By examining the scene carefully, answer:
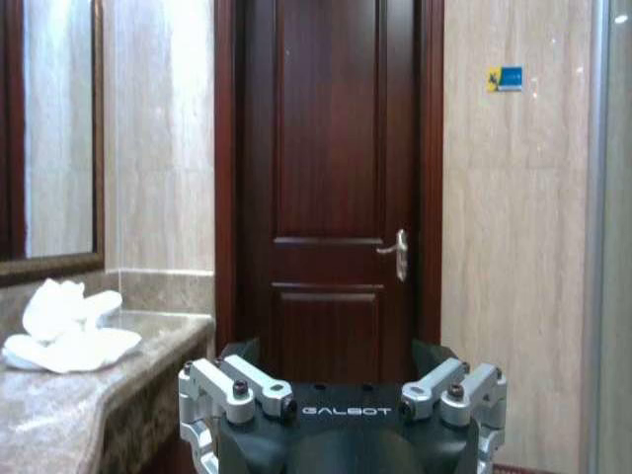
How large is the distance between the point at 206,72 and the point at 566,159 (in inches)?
51.68

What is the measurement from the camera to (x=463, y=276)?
3.741ft

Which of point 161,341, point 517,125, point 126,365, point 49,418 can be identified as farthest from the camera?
point 517,125

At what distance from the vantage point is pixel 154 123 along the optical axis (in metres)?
1.197

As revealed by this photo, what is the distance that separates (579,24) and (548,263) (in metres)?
0.629

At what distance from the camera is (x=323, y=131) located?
1.256 m

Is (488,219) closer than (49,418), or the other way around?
(49,418)

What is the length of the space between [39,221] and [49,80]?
0.398 metres

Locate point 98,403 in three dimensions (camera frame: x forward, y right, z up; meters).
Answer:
(0.605, -0.423, -0.232)

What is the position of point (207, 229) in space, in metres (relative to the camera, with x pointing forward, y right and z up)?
(1.184, -0.417, 0.031)

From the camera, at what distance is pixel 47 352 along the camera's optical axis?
726 mm

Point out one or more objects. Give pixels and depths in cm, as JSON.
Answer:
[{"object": "towel", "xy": [68, 325], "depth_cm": 76.4}]

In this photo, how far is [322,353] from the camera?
1272mm

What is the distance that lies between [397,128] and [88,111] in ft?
3.841

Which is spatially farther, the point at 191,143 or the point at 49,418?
the point at 191,143

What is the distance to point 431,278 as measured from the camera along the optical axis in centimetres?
112.9

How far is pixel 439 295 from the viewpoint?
3.699ft

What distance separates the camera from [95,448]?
49.3 cm
